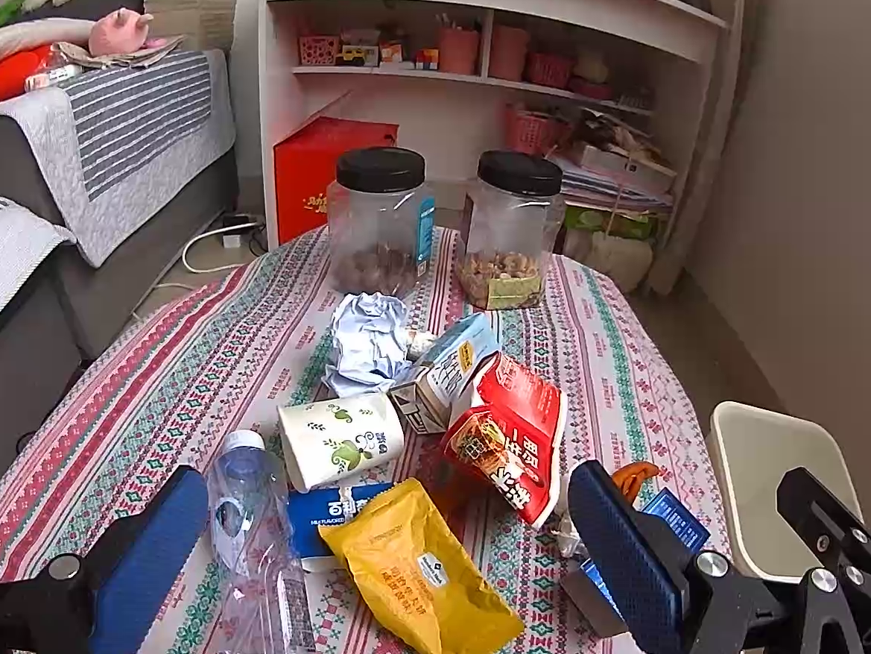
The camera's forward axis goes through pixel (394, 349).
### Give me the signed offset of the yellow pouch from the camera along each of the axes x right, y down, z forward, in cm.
(2.3, 14.8, 26.3)

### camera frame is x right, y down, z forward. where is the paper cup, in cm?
(-3.4, 6.6, 30.6)

